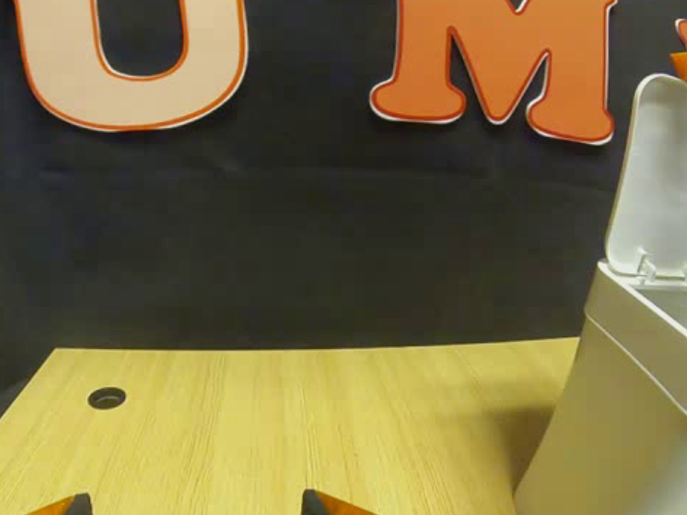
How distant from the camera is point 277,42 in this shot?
1.547 ft

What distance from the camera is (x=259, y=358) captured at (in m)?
0.64

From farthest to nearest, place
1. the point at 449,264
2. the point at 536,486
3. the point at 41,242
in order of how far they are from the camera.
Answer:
the point at 449,264
the point at 41,242
the point at 536,486

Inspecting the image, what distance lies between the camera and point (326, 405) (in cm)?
55.9

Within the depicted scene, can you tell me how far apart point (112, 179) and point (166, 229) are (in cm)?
9.6

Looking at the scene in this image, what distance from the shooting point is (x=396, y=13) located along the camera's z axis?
0.48 m

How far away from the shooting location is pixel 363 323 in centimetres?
65.3

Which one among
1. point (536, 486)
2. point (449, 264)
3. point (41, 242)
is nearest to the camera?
point (536, 486)

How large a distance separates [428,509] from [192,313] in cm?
40.8

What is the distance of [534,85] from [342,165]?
11.59 inches

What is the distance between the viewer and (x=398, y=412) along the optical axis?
548 mm

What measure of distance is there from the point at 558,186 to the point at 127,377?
68.2cm

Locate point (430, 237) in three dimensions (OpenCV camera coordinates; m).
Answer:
(0.116, -0.031, 0.614)

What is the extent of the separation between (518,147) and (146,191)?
0.48m

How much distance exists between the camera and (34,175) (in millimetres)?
467

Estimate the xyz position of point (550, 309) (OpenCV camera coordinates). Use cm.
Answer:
(33.9, 8.0, 69.5)

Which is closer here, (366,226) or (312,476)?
(312,476)

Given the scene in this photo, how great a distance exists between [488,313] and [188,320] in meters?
0.44

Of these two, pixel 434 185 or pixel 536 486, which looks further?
pixel 434 185

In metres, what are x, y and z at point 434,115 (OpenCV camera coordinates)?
(0.120, -0.192, 0.541)

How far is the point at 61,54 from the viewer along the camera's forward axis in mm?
413

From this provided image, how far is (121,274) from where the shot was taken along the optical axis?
0.55 metres

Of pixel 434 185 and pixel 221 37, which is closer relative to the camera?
pixel 221 37
